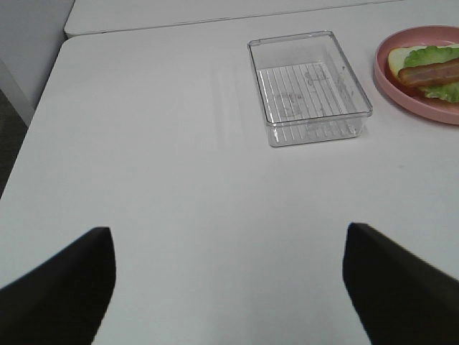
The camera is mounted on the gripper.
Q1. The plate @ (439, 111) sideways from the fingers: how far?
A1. right 0.279 metres

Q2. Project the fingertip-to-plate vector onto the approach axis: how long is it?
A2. 0.349 metres

